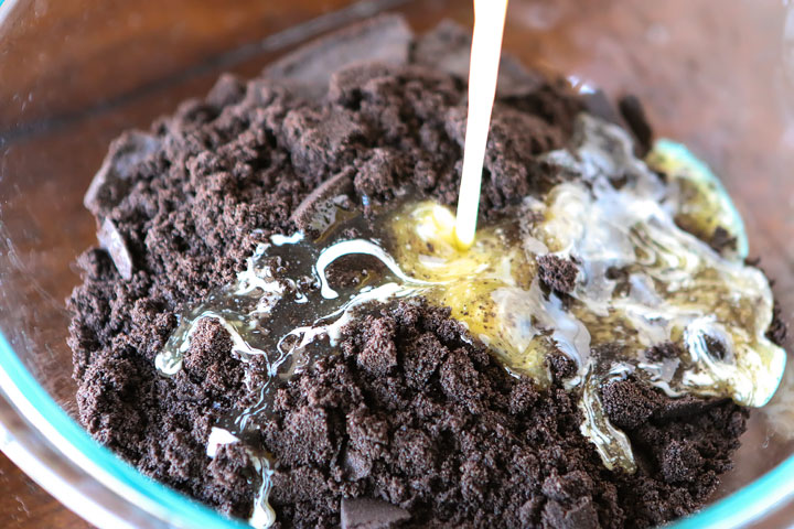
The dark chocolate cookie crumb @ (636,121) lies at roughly twenty-six centimetres from the camera.
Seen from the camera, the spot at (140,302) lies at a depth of twenty-one centimetres.
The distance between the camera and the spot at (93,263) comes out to twenty-two centimetres.
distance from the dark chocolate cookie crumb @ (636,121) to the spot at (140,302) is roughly thirteen centimetres
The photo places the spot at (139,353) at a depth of twenty centimetres.
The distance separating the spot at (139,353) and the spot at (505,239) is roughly eight centimetres.
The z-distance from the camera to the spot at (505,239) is twenty-two centimetres.
